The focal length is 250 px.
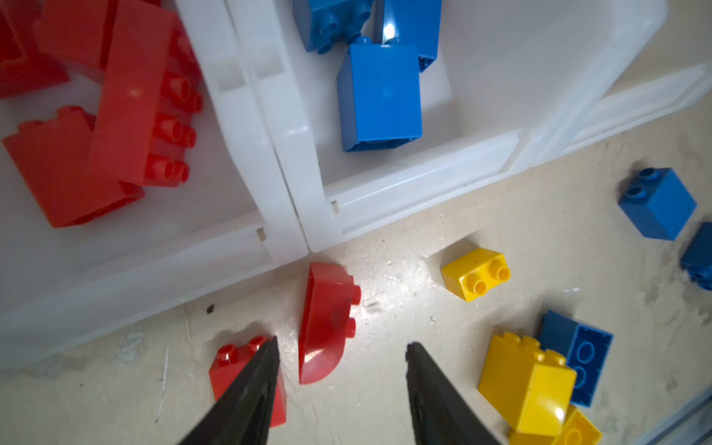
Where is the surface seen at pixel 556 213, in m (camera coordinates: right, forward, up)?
(0.148, 0.173, 0.002)

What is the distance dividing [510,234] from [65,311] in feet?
0.74

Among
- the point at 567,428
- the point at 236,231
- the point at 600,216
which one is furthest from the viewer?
the point at 600,216

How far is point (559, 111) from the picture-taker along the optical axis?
0.334 ft

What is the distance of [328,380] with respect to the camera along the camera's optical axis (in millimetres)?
151

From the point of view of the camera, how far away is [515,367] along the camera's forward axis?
15.1 centimetres

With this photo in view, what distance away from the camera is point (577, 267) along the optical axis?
180mm

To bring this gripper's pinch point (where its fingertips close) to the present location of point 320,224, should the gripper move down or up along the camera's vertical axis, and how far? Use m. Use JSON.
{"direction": "up", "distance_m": 0.048}

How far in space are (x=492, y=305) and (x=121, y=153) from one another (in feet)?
0.70

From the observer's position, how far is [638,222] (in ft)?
0.60

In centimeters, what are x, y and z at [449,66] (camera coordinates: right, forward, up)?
(6.1, 14.5, 8.1)

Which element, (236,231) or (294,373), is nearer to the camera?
(236,231)

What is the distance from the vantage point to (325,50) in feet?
0.43

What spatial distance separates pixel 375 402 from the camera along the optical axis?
0.16 m

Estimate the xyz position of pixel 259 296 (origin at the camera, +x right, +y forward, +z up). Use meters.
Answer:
(-0.048, 0.141, -0.043)

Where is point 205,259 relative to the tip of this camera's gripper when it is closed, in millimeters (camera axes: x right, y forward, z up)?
(-52, 2, 35)

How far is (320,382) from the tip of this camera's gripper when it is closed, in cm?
7.2

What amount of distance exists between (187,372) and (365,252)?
116 mm

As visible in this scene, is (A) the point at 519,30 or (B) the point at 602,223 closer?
(A) the point at 519,30

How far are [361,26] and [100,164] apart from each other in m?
0.13

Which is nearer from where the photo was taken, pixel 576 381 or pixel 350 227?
pixel 350 227

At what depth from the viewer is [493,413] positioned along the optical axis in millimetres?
175

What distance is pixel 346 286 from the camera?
11.7cm

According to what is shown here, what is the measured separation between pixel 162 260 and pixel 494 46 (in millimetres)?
164

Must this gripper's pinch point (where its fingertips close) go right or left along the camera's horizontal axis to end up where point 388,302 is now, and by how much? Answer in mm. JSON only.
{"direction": "right", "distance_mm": 28}

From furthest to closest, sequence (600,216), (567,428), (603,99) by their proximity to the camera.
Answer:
(600,216) > (567,428) > (603,99)
